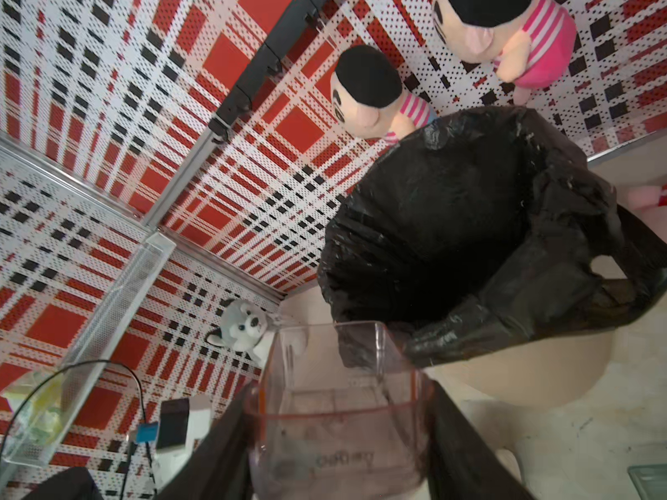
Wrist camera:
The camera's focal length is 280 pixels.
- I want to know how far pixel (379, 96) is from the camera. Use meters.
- Its depth is about 0.354m.
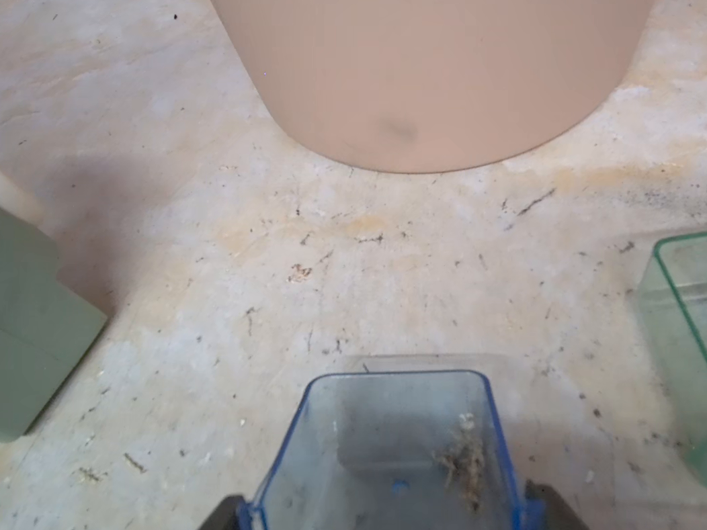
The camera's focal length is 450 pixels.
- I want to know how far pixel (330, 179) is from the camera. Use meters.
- Its depth is about 0.201m.
